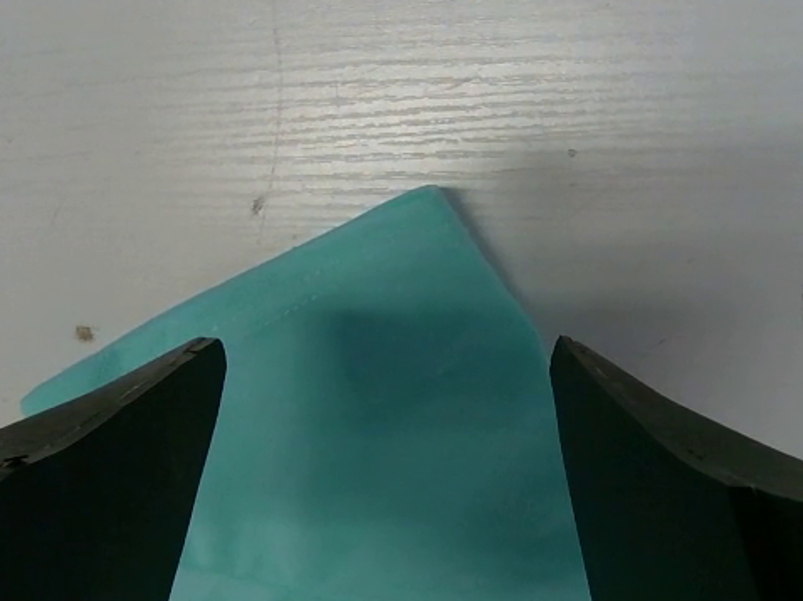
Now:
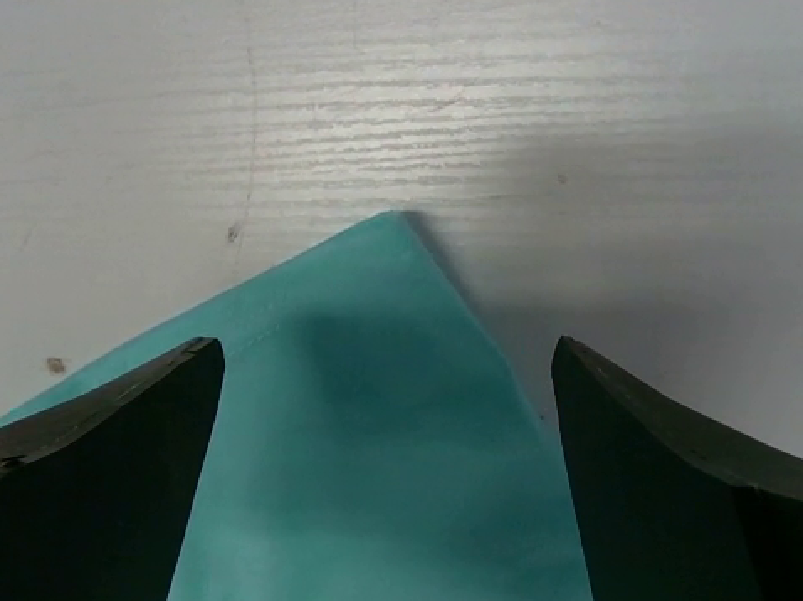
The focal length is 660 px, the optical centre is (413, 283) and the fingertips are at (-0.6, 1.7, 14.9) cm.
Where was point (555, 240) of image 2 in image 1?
[565, 212]
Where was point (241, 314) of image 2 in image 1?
[271, 287]
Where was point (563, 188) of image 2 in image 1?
[572, 162]
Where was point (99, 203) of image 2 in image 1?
[129, 177]
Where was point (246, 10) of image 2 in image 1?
out of view
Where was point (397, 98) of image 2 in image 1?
[416, 76]
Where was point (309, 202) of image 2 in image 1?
[331, 175]
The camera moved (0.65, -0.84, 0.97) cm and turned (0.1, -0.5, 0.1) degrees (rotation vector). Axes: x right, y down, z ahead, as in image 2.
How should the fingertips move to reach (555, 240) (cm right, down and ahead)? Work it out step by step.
Same point in image 1: (565, 212)
Lens distortion: small
Without the rotation = (565, 212) rotated by (-0.1, 0.5, -0.1) degrees = (571, 213)
Disparity in y = 213 - 240 = -27 px
Pixels from centre = 213 - 283 = -70 px
Depth = (focal length * move down - pixels from centre * move ahead) / disparity = (660 * (-0.84) - (-70) * 0.97) / (-27) = (-554.4 - (-67.9)) / (-27) = -486.5 / (-27) = 18.0 cm
Right of the camera = (x - centre x) * depth / focal length = (555 - 413) * 18.0 / 660 = 3.9 cm
Down from the camera = (y - centre y) * depth / focal length = (240 - 283) * 18.0 / 660 = -1.2 cm
From the fingertips = (right, down, depth) - fingertips = (3.9, -1.2, 18.0) - (-0.6, 1.7, 14.9) = (4.5, -2.9, 3.1) cm
If I closed now, would that point be between the fingertips? no
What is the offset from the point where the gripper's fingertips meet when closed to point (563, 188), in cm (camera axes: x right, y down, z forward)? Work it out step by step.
Same point in image 1: (572, 162)
Lens distortion: small
Without the rotation = (572, 162) rotated by (-0.1, 0.5, -0.1) degrees = (578, 163)
Disparity in y = 163 - 188 = -25 px
Pixels from centre = 163 - 283 = -120 px
Depth = (focal length * move down - pixels from centre * move ahead) / disparity = (660 * (-0.84) - (-120) * 0.97) / (-25) = (-554.4 - (-116.4)) / (-25) = -438 / (-25) = 17.5 cm
Right of the camera = (x - centre x) * depth / focal length = (563 - 413) * 17.5 / 660 = 4.0 cm
Down from the camera = (y - centre y) * depth / focal length = (188 - 283) * 17.5 / 660 = -2.5 cm
From the fingertips = (right, down, depth) - fingertips = (4.0, -2.5, 17.5) - (-0.6, 1.7, 14.9) = (4.6, -4.2, 2.6) cm
If I closed now, would that point be between the fingertips? no
